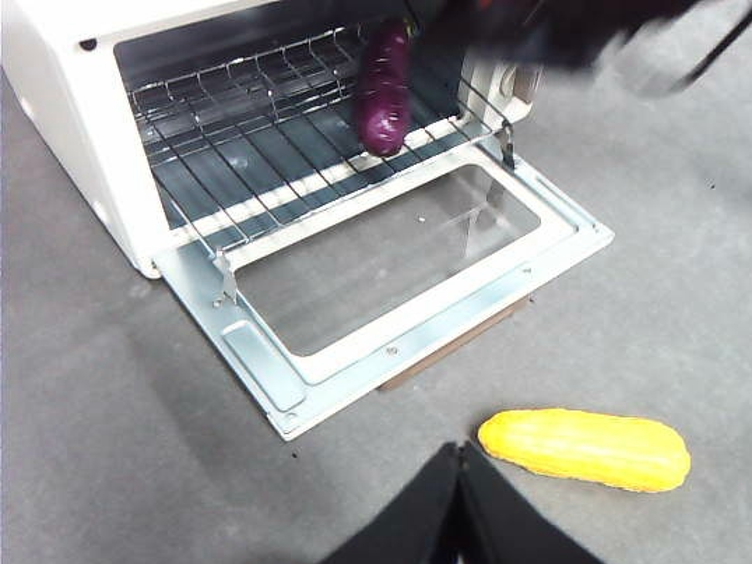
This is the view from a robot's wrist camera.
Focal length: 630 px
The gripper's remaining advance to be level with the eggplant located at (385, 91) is 41 cm.
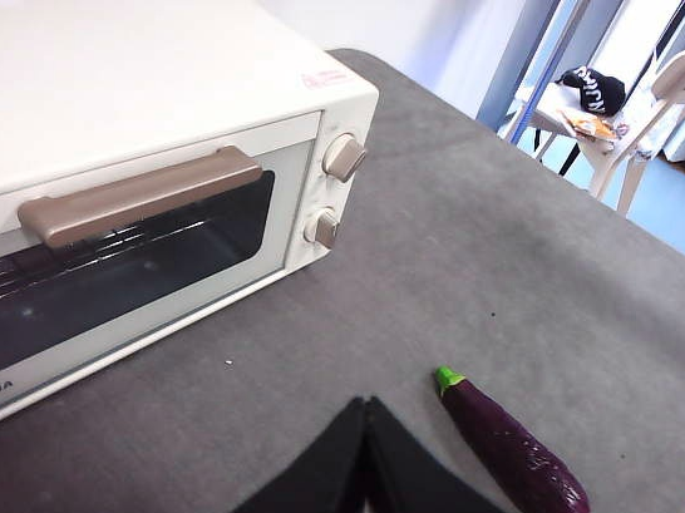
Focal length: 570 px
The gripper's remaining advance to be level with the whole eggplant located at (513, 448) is 28 cm.
